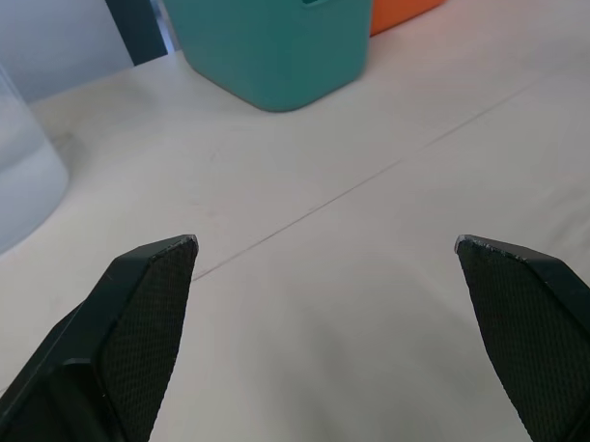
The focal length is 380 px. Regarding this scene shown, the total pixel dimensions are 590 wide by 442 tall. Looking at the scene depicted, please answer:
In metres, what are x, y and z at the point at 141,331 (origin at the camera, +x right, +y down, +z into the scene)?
(-0.027, 0.019, 0.067)

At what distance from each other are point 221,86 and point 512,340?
42.9 cm

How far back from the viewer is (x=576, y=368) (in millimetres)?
60

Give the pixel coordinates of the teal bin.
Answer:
[272, 45]

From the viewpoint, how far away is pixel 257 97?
1.289 feet

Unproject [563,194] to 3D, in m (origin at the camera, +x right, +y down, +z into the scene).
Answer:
(0.190, -0.019, 0.267)

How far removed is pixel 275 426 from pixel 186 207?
187 mm

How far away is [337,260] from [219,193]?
120 mm

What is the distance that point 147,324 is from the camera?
0.069 m

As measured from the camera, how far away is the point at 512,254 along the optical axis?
0.077 m

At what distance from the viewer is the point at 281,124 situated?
37.8 centimetres

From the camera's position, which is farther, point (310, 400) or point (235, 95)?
point (235, 95)

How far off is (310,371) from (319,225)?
0.360 ft

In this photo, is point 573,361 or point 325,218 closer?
point 573,361

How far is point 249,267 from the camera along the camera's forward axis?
0.838ft

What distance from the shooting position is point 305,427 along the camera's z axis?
0.173 metres

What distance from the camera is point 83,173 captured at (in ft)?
1.189

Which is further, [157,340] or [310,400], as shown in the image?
[310,400]
